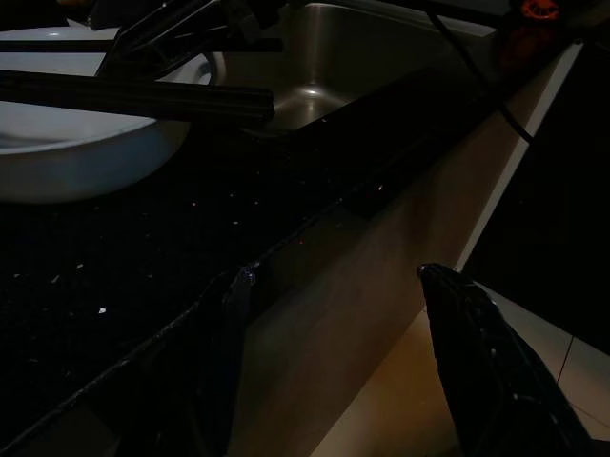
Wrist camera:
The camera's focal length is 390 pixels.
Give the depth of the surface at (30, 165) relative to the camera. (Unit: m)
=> 0.166
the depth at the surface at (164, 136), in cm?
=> 19.2
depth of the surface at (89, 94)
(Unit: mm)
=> 170
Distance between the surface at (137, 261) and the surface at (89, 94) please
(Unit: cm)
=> 8.1
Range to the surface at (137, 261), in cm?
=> 15.9
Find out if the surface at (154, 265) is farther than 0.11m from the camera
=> yes
